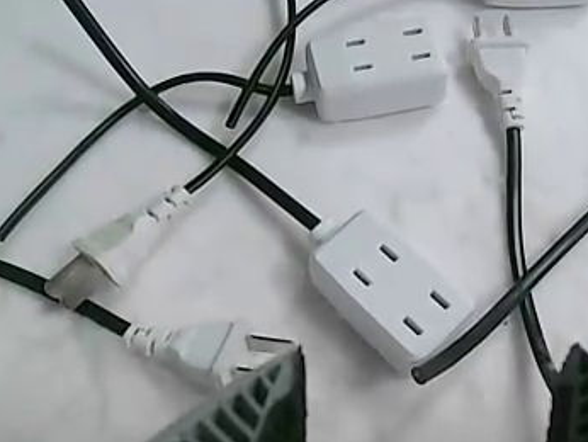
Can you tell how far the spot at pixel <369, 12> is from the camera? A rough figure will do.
Close to 27 centimetres.
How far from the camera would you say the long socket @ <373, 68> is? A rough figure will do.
The camera is 24 centimetres from the long socket @ <373, 68>.
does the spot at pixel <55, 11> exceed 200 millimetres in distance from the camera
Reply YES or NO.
YES
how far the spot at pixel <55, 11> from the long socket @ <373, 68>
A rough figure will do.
Estimated: 12 centimetres.
